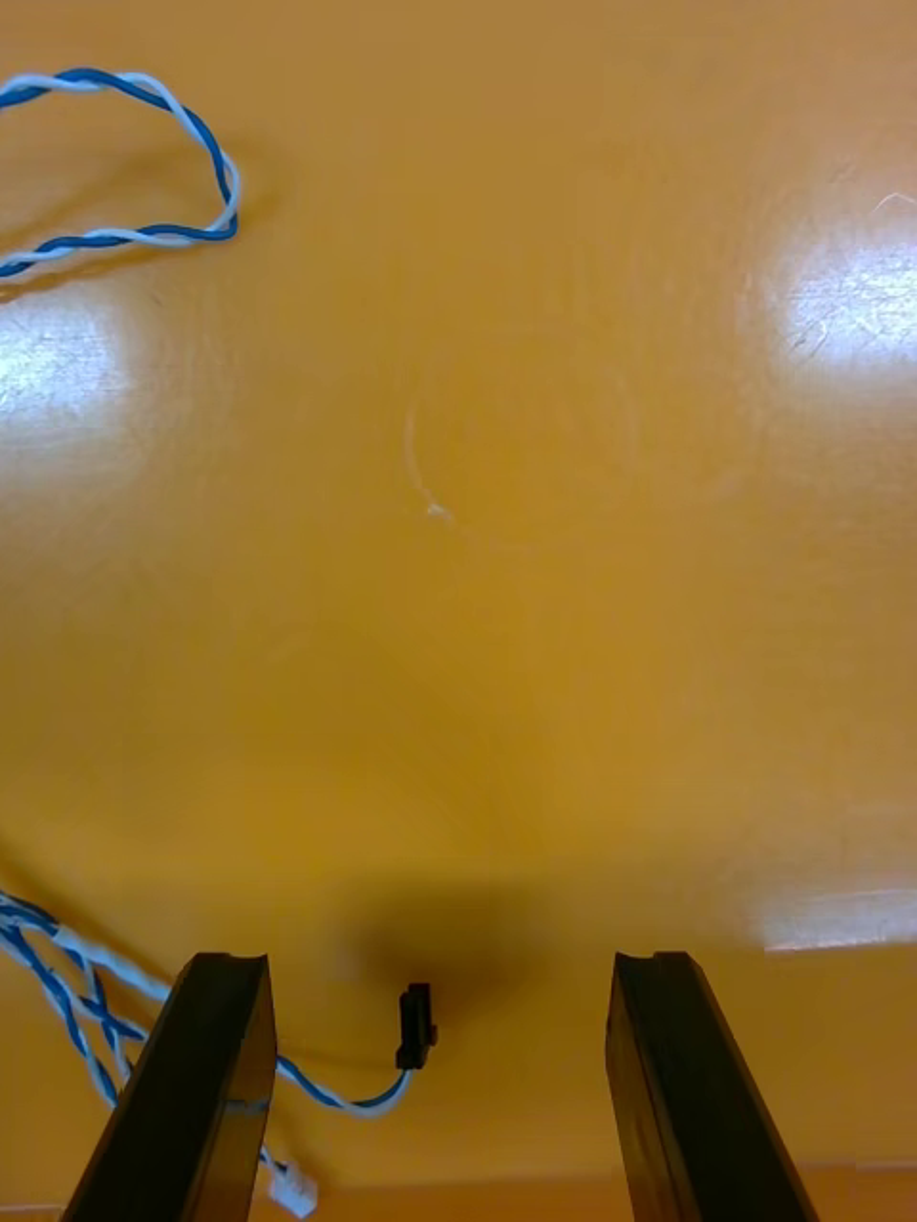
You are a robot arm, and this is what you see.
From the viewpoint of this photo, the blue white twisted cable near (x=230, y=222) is 10.4cm away.
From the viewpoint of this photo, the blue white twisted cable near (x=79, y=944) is 12.6cm away.
